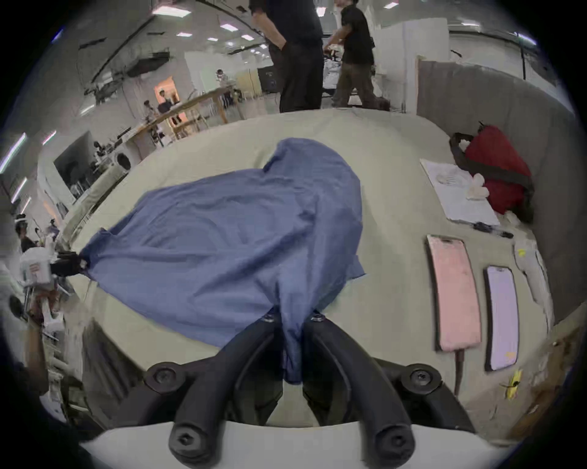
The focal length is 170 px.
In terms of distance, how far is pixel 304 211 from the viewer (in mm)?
249

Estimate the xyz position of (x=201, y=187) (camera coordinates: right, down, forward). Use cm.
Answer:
(-22.1, -11.3, 36.9)

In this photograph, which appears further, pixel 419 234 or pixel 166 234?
pixel 166 234

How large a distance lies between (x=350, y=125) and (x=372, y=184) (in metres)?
0.391

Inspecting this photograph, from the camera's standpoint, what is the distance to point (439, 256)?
7.16 inches

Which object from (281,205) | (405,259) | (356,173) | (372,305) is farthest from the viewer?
(356,173)

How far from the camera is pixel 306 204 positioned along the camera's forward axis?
25.3cm

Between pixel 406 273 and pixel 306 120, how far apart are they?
27.40 inches

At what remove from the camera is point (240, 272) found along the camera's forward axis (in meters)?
0.200

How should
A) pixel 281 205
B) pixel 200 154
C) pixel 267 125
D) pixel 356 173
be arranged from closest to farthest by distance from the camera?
pixel 281 205, pixel 356 173, pixel 200 154, pixel 267 125

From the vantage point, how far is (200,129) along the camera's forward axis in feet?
8.418

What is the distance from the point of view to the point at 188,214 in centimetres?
28.1

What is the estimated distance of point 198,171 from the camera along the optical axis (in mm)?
465

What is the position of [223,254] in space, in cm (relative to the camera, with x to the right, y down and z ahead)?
(-9.6, 2.7, 22.3)

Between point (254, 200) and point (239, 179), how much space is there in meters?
0.116

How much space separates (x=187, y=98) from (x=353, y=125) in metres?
2.334

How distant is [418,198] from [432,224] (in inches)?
2.45

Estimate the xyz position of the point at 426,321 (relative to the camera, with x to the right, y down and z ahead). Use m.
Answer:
(0.153, 0.099, 0.144)

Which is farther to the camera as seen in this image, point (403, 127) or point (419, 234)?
point (403, 127)

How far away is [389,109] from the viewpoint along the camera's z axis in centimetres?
166.1

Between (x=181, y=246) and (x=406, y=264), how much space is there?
13.10 inches

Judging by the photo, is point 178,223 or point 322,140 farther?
point 322,140

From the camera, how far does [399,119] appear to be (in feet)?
1.842
